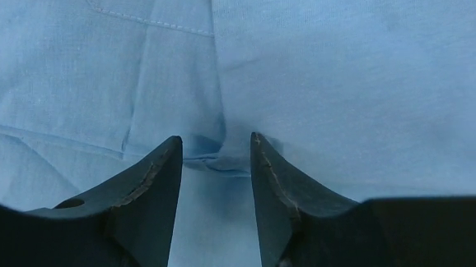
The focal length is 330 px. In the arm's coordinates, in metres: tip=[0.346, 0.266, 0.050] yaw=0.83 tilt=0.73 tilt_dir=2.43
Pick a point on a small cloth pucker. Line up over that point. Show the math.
Small cloth pucker: pixel (213, 157)
Spot straight below the gripper: (216, 138)
Gap right in the image ≈ -0.002 m
Gap up in the image ≈ -0.008 m
Image right, in the arm's axes = (cos(yaw), sin(yaw)) = (cos(0.83), sin(0.83)) = (0.675, 0.738)
Image up, in the arm's axes = (-sin(yaw), cos(yaw)) = (-0.738, 0.675)
Move = gap right × image right + gap up × image up = -0.002 × (0.675, 0.738) + (-0.008) × (-0.738, 0.675) = (0.005, -0.007) m
New position = tip + move = (0.346, 0.266) + (0.005, -0.007) = (0.351, 0.259) m
Length of the move = √(0.005² + (-0.007)²) = 0.009 m
Already lined up (within 0.02 m)? 0.009 < 0.02, so yes
